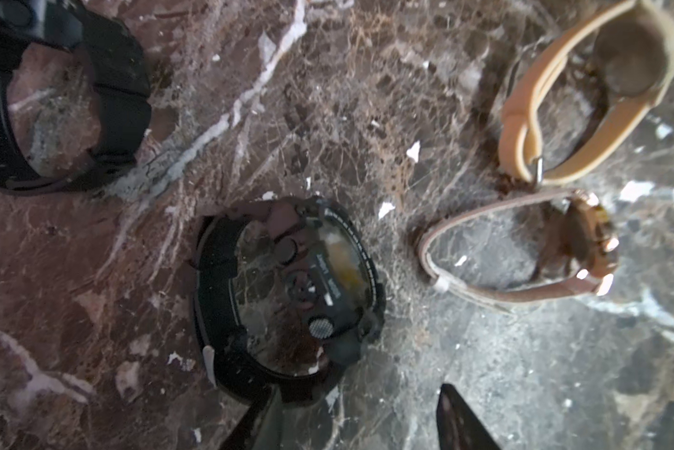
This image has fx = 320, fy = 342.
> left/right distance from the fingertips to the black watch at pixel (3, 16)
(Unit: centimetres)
12 cm to the left
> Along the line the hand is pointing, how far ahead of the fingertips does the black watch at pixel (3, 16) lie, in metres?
0.06 m
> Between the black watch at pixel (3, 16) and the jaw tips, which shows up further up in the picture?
the black watch at pixel (3, 16)
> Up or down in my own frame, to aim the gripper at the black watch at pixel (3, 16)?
up
